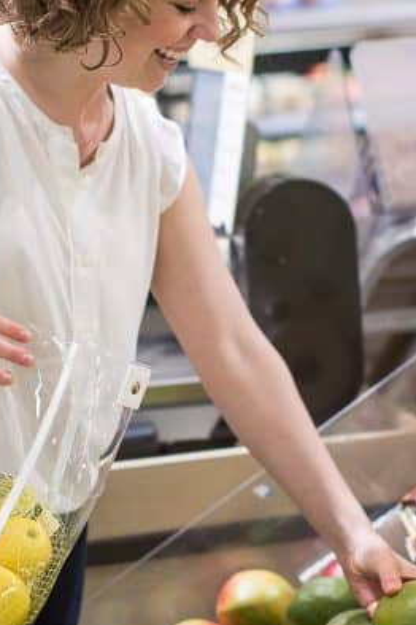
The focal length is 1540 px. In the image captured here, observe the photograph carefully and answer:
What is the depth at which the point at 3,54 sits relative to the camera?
1.64 meters

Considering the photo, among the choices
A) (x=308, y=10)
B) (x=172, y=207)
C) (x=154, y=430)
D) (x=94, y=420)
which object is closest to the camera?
(x=94, y=420)

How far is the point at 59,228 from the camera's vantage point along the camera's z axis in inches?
64.6

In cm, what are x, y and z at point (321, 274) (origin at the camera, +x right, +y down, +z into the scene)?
(19, -7, 264)

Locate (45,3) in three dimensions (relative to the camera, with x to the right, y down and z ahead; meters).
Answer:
(-0.16, -0.31, 1.56)

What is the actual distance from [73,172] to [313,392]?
3.59ft

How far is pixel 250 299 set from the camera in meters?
2.62

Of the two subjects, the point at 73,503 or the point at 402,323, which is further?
the point at 402,323

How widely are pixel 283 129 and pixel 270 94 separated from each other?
131cm

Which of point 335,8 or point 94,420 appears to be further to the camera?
point 335,8

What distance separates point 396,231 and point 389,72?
29cm

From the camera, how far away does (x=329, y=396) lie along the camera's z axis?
2.67m

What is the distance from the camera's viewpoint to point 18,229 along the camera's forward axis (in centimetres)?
160

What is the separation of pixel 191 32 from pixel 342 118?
130cm

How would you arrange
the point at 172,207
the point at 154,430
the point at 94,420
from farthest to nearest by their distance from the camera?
the point at 154,430
the point at 172,207
the point at 94,420

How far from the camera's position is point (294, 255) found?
263cm

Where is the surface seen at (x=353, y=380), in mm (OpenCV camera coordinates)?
(253, 119, 2677)

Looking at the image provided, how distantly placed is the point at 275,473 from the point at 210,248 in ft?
0.95

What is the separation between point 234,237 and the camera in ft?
8.64

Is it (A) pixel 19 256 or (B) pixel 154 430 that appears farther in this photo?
(B) pixel 154 430

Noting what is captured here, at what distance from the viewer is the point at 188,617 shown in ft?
6.93

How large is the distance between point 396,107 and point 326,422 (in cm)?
67

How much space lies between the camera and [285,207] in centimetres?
260
